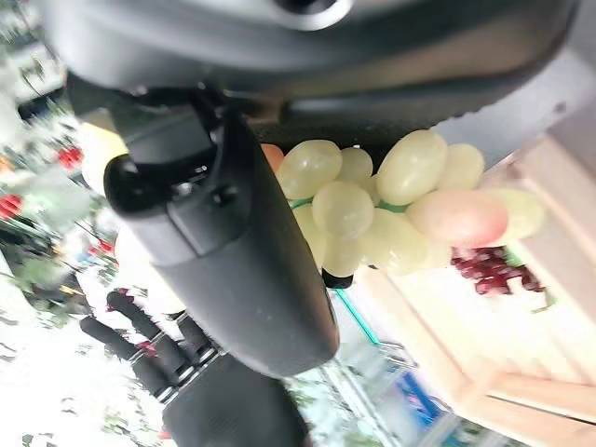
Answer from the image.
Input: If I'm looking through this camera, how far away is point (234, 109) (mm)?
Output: 61
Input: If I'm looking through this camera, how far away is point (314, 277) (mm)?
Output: 81
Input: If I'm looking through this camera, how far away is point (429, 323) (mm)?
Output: 603
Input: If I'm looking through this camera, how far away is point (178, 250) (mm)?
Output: 58
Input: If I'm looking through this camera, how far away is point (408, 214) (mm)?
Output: 105
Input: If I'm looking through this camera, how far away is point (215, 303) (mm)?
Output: 66
